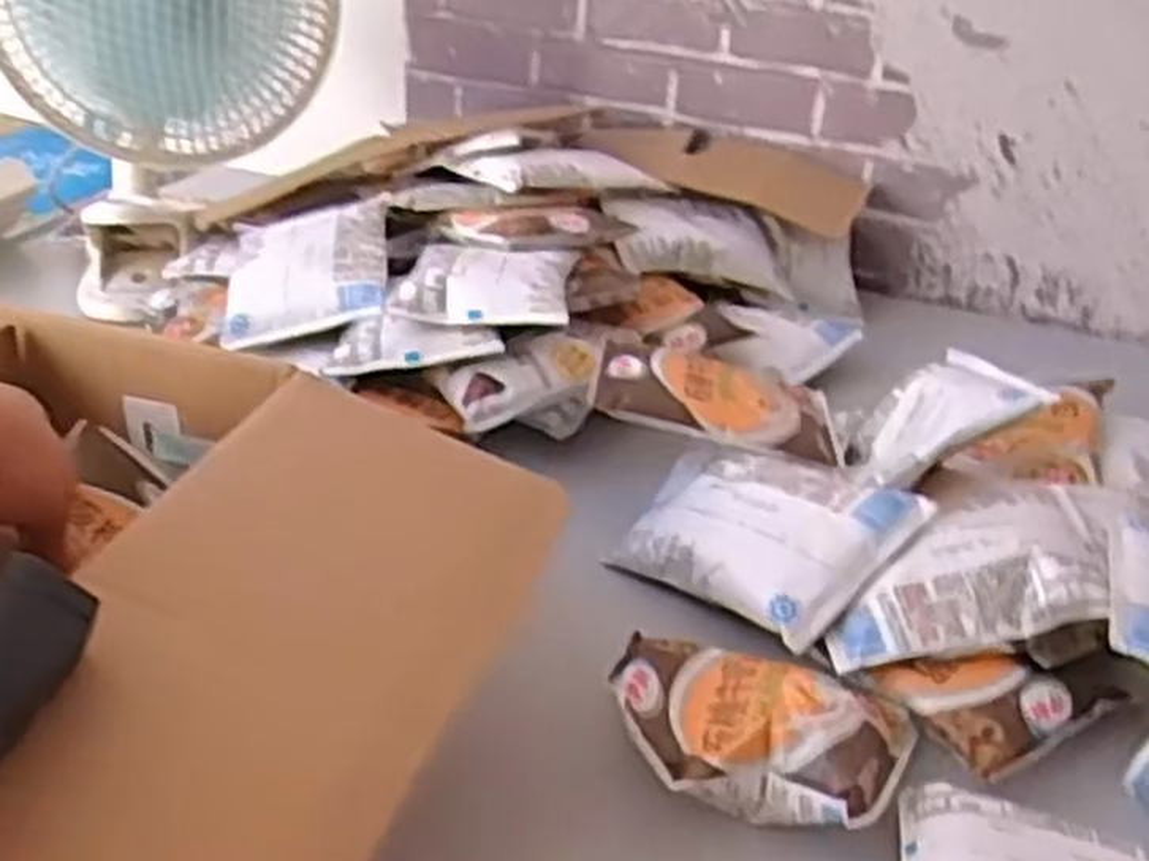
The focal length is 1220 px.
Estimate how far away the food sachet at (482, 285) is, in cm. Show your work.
Opposite edges: (388, 294), (568, 305)
Actual size ~ 10.1 cm
Apparent size = sqrt((568 - 388)**2 + (305 - 294)**2) = 180 px
Depth = focal length * actual size / apparent size = 1220 * 10.1 / 180 = 68.5 cm
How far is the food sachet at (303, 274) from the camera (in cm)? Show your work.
Opposite edges: (226, 295), (387, 255)
Actual size ~ 10.0 cm
Apparent size = sqrt((387 - 226)**2 + (295 - 255)**2) = 166 px
Depth = focal length * actual size / apparent size = 1220 * 10.0 / 166 = 73.5 cm
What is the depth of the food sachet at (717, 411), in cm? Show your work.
Opposite edges: (598, 371), (833, 429)
Actual size ~ 13.1 cm
Apparent size = sqrt((833 - 598)**2 + (429 - 371)**2) = 242 px
Depth = focal length * actual size / apparent size = 1220 * 13.1 / 242 = 66.0 cm
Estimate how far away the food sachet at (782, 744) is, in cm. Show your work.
Opposite edges: (609, 674), (894, 791)
Actual size ~ 12.2 cm
Apparent size = sqrt((894 - 609)**2 + (791 - 674)**2) = 308 px
Depth = focal length * actual size / apparent size = 1220 * 12.2 / 308 = 48.3 cm
